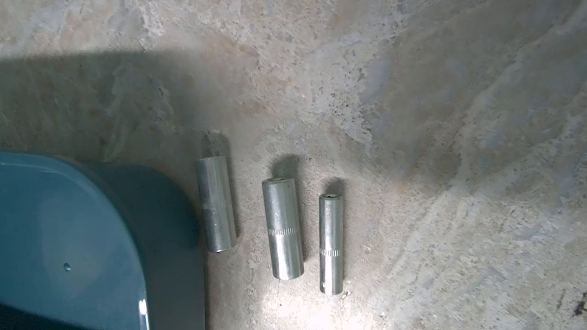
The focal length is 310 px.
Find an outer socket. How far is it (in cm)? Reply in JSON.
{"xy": [279, 187], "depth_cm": 14.8}
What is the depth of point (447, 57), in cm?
13.2
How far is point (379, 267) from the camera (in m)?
0.155
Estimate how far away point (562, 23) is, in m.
0.119
